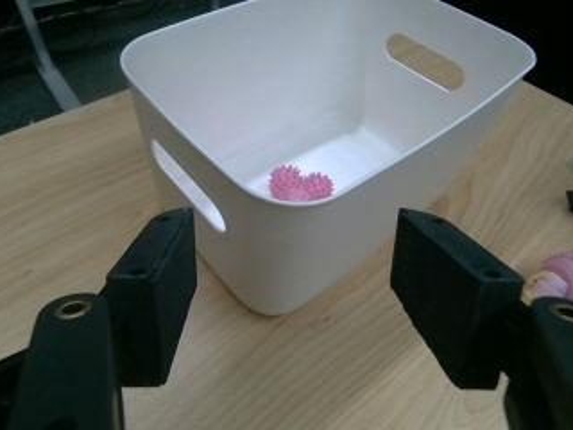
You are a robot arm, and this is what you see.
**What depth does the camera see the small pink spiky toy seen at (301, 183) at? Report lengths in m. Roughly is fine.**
0.34m

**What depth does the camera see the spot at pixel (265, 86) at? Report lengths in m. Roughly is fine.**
0.37m

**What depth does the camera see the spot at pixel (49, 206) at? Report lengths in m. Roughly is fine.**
0.33m

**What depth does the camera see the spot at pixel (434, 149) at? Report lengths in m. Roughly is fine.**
0.23m

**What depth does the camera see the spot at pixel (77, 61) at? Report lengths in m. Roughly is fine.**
1.56m

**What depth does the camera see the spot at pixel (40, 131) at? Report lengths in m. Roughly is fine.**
0.39m

